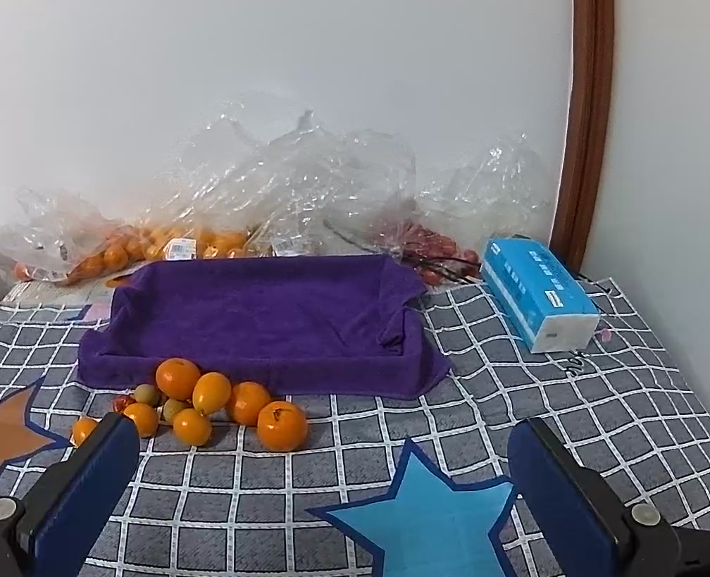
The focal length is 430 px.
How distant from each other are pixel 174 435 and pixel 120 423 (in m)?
0.30

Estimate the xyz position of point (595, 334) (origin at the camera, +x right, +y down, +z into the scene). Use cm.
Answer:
(30.6, 5.6, 48.9)

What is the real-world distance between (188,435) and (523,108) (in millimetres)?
676

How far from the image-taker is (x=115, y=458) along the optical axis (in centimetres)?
8.8

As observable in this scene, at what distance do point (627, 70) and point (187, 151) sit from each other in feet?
2.26

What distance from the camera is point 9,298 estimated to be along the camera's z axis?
0.54 meters

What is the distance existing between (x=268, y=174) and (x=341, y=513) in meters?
0.47

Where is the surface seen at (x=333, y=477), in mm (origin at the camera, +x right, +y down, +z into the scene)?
(-16, 153, 329)

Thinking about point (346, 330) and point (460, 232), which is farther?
point (460, 232)

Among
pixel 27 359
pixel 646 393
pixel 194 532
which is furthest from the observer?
pixel 27 359

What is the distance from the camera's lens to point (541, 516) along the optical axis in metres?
0.09

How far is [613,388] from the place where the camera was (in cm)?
39.6

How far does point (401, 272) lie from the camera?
0.54m

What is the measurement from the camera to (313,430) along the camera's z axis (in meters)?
0.37

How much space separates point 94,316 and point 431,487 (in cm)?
46.1

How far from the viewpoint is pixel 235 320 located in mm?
501

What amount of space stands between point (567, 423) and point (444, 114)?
49.3 cm

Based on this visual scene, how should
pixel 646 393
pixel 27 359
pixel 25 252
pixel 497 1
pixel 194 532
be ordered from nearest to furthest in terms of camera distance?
pixel 194 532, pixel 646 393, pixel 27 359, pixel 25 252, pixel 497 1

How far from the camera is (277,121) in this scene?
0.62 meters

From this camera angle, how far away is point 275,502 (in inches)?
11.96

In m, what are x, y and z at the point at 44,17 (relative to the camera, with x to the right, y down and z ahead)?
(-0.497, -0.452, 0.468)

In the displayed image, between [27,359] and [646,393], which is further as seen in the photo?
[27,359]

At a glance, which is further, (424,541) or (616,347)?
(616,347)
